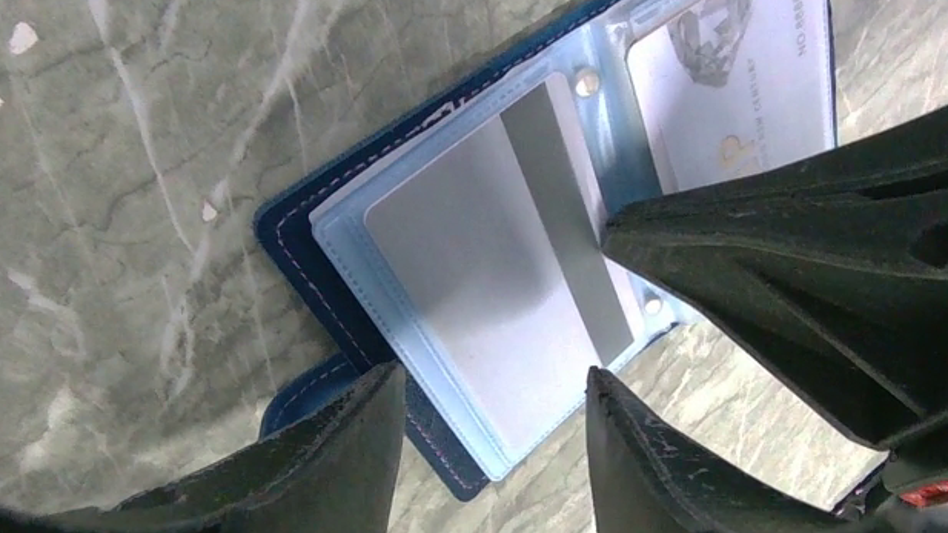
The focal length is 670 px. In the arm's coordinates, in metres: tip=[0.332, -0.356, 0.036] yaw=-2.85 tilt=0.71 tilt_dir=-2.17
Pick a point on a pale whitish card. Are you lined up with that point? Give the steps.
Pale whitish card: pixel (732, 65)
Where the gripper would land if lowered vertically: (464, 351)
Error right in the image ≈ 0.069 m
Error up in the image ≈ 0.062 m
Image right, in the arm's axes = (cos(yaw), sin(yaw)) = (cos(-2.85), sin(-2.85)) = (-0.958, -0.287)
Image up, in the arm's axes = (-sin(yaw), cos(yaw)) = (0.287, -0.958)
Move = error right × image right + error up × image up = 0.069 × (-0.958, -0.287) + 0.062 × (0.287, -0.958) = (-0.048, -0.079) m
Goal = tip + move = (0.332, -0.356) + (-0.048, -0.079) = (0.284, -0.435) m
Distance to move = √((-0.048)² + (-0.079)²) = 0.092 m
Lined up (within 0.02 m)? 0.092 ≥ 0.02, so no
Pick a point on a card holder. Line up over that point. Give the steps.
Card holder: pixel (664, 96)
Where the gripper would land if lowered vertically: (464, 351)
Error right in the image ≈ 0.051 m
Error up in the image ≈ 0.056 m
Image right, in the arm's axes = (cos(yaw), sin(yaw)) = (cos(-2.85), sin(-2.85)) = (-0.958, -0.287)
Image up, in the arm's axes = (-sin(yaw), cos(yaw)) = (0.287, -0.958)
Move = error right × image right + error up × image up = 0.051 × (-0.958, -0.287) + 0.056 × (0.287, -0.958) = (-0.033, -0.068) m
Goal = tip + move = (0.332, -0.356) + (-0.033, -0.068) = (0.299, -0.424) m
Distance to move = √((-0.033)² + (-0.068)²) = 0.076 m
Lined up to begin with (within 0.02 m)? 0.076 ≥ 0.02, so no
